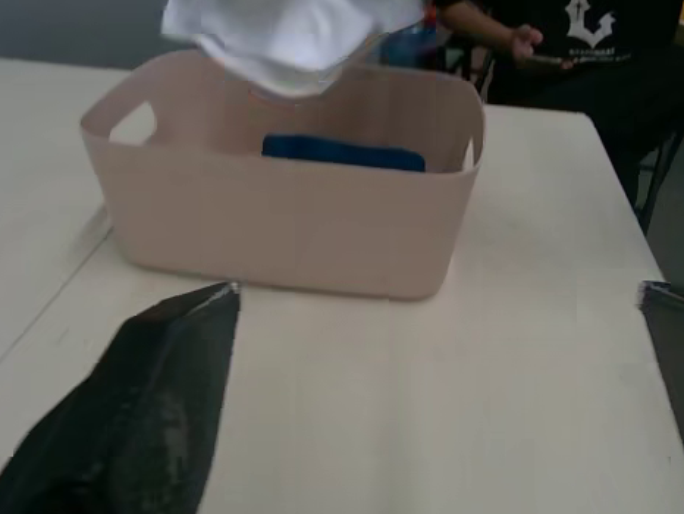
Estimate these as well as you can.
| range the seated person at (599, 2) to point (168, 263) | 850mm. |
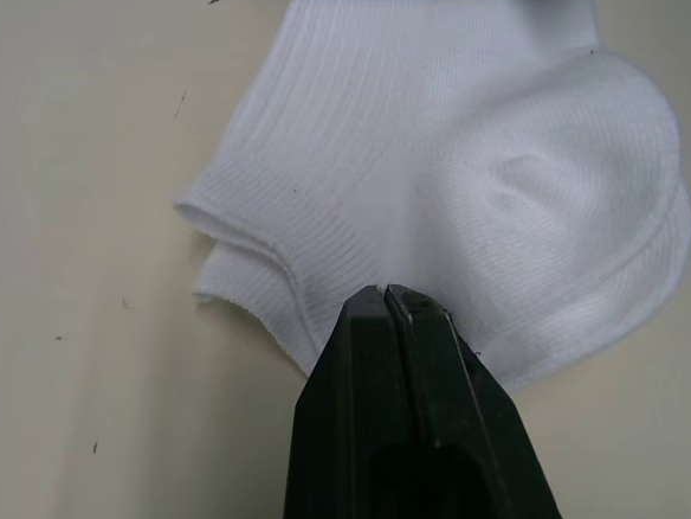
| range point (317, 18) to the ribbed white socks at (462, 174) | 56mm. |
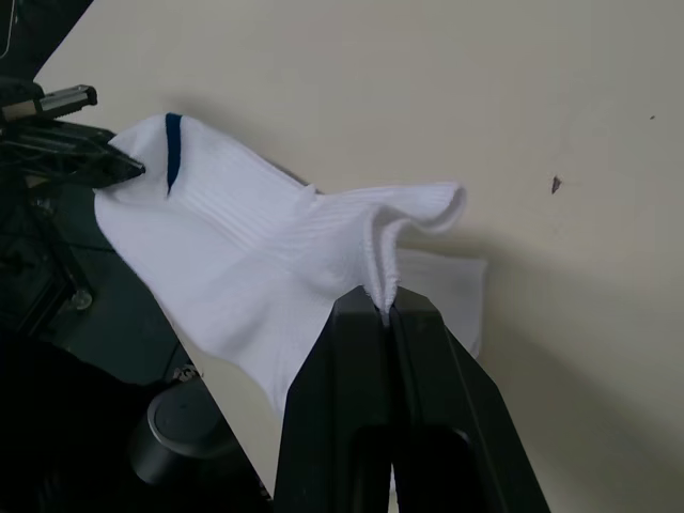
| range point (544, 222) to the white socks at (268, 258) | 114mm. |
